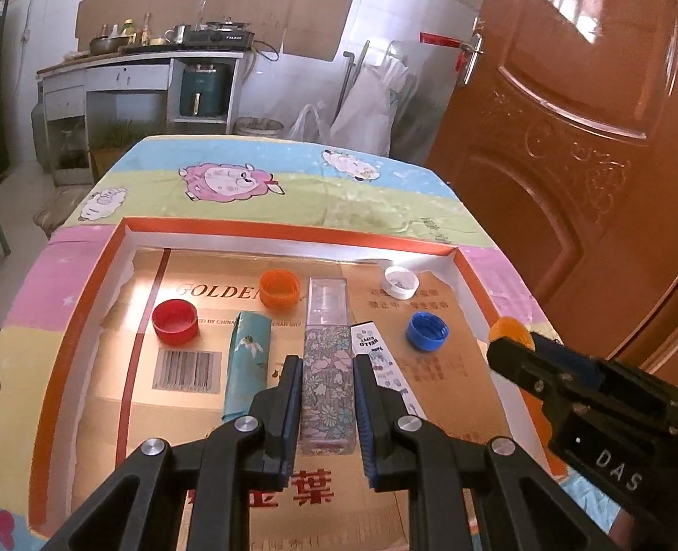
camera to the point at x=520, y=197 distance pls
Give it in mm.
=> Its depth is about 614 mm.
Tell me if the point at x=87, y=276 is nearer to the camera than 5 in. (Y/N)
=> N
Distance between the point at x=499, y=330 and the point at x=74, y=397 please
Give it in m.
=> About 0.242 m, straight-line.
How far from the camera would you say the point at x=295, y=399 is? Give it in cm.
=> Its depth is about 9.0 cm.
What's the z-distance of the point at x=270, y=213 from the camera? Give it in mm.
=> Roughly 307 mm.
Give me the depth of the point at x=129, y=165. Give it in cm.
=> Looks like 32.9 cm.
